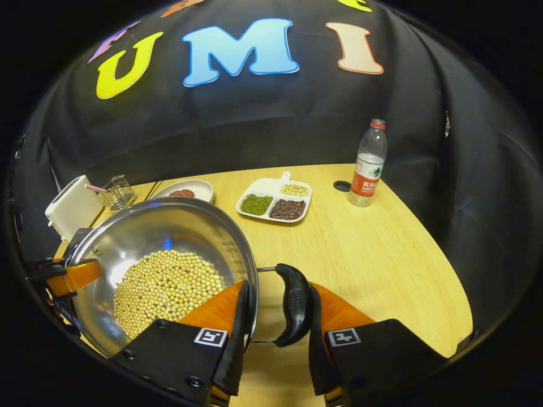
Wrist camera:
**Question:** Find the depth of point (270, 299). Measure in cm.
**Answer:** Somewhere near 23.2 centimetres.

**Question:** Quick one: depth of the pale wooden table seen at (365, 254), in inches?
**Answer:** Depth: 11.1 inches.

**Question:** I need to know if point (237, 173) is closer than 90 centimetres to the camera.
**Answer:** Yes

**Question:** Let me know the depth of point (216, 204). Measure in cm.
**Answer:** Point (216, 204) sits about 44.9 centimetres away.

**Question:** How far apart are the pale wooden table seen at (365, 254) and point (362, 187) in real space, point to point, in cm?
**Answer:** Best guess: 16.9 centimetres.

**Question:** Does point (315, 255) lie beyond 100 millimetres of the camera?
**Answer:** Yes

